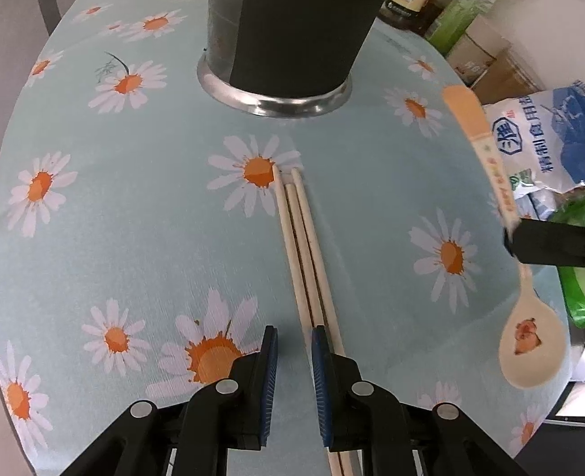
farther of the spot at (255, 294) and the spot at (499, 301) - the spot at (499, 301)
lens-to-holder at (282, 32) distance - 119 millimetres
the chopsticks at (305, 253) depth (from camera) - 142 millimetres
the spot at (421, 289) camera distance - 151 millimetres
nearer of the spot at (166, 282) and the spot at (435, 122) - the spot at (166, 282)
